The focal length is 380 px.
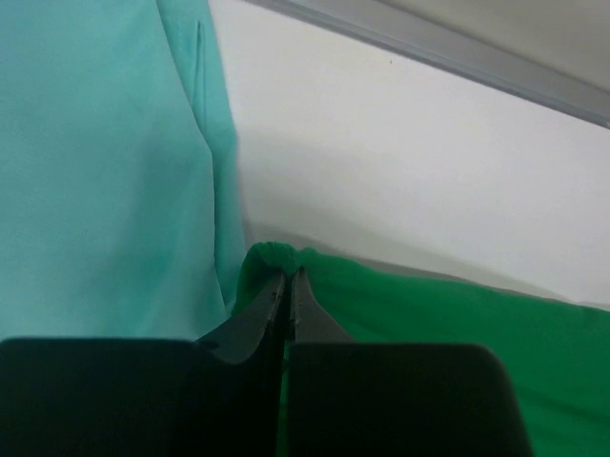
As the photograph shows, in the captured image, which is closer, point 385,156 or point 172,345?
point 172,345

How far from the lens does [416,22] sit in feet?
0.802

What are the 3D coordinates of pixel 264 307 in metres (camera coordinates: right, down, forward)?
(-0.011, 0.020, 0.100)

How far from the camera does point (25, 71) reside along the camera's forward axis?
14.8cm

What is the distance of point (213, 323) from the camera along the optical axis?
0.180m

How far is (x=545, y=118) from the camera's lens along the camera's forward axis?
0.940 ft

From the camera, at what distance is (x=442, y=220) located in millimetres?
254

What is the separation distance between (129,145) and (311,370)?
161mm

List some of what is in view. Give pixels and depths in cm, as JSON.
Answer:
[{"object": "grey rail", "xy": [429, 52], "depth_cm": 24.9}]

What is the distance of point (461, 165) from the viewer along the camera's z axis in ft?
0.851

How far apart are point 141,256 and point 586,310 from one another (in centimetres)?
32.0

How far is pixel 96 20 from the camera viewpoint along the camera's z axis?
0.512 feet

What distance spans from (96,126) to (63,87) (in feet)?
0.063

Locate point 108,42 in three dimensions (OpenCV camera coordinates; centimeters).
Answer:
(-8.4, -8.1, 15.8)

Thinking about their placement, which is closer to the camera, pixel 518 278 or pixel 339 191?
pixel 339 191

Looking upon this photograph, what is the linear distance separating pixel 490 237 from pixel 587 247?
10.6 centimetres

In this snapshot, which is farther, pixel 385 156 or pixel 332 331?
pixel 385 156

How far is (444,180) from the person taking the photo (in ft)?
0.835
